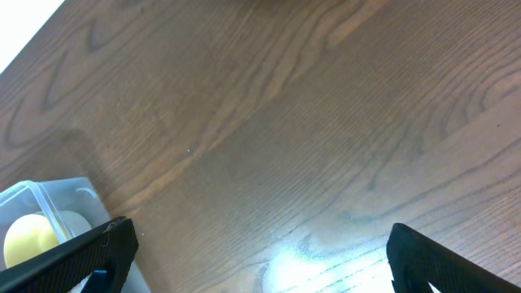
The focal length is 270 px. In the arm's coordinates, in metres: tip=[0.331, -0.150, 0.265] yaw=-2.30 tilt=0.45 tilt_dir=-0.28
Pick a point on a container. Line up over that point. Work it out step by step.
Container: pixel (63, 198)
Spot straight below the gripper: (299, 165)
Offset right in the image ≈ -0.341 m
Offset up in the image ≈ -0.055 m
Image right, in the arm's axes = (cos(yaw), sin(yaw)) = (cos(-2.30), sin(-2.30)) = (-0.666, -0.746)
Image up, in the arm's axes = (-sin(yaw), cos(yaw)) = (0.746, -0.666)
Move = offset right × image right + offset up × image up = -0.341 × (-0.666, -0.746) + (-0.055) × (0.746, -0.666) = (0.186, 0.291) m
Target = tip + move = (0.331, -0.150) + (0.186, 0.291) = (0.517, 0.141) m
Length of the move = √(0.186² + 0.291²) = 0.345 m
Lined up before moving (within 0.02 m)? 0.345 ≥ 0.02, so no
